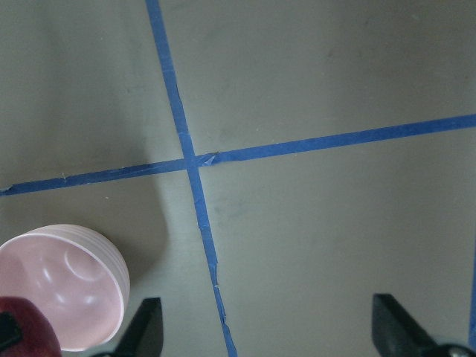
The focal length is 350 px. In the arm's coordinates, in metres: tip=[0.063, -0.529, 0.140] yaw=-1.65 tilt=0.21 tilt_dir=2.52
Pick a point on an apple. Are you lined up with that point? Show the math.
Apple: at (39, 342)
Going straight down, the gripper lands at: (272, 199)
Offset right in the picture ≈ -0.149 m
Offset up in the picture ≈ -0.059 m
Picture right, in the arm's axes = (cos(yaw), sin(yaw)) = (cos(-1.65), sin(-1.65)) = (-0.079, -0.997)
Picture up, in the arm's axes = (-sin(yaw), cos(yaw)) = (0.997, -0.079)
Move = offset right × picture right + offset up × picture up = -0.149 × (-0.079, -0.997) + (-0.059) × (0.997, -0.079) = (-0.047, 0.153) m
Target = tip + move = (0.063, -0.529) + (-0.047, 0.153) = (0.016, -0.376) m
Distance to move = √((-0.047)² + 0.153²) = 0.160 m
Lined up (within 0.02 m)? 0.160 ≥ 0.02, so no
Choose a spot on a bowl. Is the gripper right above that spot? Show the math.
Bowl: at (63, 267)
Going straight down, the gripper lands at: (272, 199)
Offset right in the picture ≈ -0.210 m
Offset up in the picture ≈ -0.076 m
Picture right, in the arm's axes = (cos(yaw), sin(yaw)) = (cos(-1.65), sin(-1.65)) = (-0.079, -0.997)
Picture up, in the arm's axes = (-sin(yaw), cos(yaw)) = (0.997, -0.079)
Move = offset right × picture right + offset up × picture up = -0.210 × (-0.079, -0.997) + (-0.076) × (0.997, -0.079) = (-0.059, 0.215) m
Target = tip + move = (0.063, -0.529) + (-0.059, 0.215) = (0.004, -0.314) m
Distance to move = √((-0.059)² + 0.215²) = 0.223 m
Lined up (within 0.02 m)? 0.223 ≥ 0.02, so no
